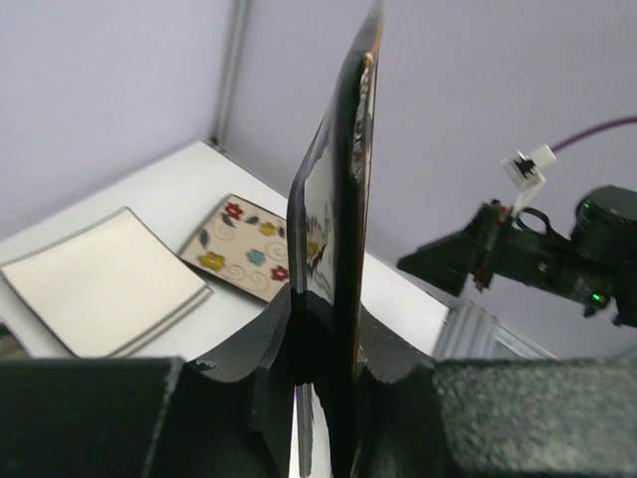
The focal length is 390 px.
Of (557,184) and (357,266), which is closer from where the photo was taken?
(357,266)

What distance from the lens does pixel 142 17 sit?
625 mm

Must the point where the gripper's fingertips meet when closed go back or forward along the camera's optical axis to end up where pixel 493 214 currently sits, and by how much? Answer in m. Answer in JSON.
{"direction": "forward", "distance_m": 0.235}

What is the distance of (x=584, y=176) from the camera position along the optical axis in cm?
65.4

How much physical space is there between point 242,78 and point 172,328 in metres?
0.579

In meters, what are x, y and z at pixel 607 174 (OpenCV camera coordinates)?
(0.473, -0.116, 0.636)

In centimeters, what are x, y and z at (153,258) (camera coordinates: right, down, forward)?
(-28.3, 2.3, 65.9)

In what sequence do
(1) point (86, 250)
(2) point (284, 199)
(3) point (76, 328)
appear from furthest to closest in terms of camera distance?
(2) point (284, 199) > (1) point (86, 250) > (3) point (76, 328)

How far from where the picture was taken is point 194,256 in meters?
0.702

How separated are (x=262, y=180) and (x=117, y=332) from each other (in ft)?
1.751

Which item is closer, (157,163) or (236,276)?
(236,276)

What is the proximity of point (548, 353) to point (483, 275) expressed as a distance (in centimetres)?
59.0

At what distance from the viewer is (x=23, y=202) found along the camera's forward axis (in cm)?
63.4

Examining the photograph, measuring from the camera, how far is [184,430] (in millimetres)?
35

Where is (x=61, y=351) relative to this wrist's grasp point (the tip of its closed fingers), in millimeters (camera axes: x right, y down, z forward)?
(-362, 131, 393)

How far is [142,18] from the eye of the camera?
62.6cm

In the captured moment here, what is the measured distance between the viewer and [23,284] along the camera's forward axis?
1.820ft

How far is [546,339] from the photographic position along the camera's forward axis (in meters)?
0.843

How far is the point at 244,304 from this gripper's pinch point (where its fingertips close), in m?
0.567

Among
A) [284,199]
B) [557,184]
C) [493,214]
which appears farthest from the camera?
[284,199]

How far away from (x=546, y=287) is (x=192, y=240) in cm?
57.1

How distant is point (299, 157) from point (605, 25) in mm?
599

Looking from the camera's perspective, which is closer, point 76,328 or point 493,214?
point 493,214

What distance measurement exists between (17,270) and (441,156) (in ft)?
2.401

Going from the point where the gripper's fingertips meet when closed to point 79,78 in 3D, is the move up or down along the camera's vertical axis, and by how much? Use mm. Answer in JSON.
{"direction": "up", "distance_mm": 273}

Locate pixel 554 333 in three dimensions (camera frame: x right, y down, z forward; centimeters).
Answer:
(50.1, 18.8, 82.7)

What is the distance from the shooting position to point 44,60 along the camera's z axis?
53.1 centimetres
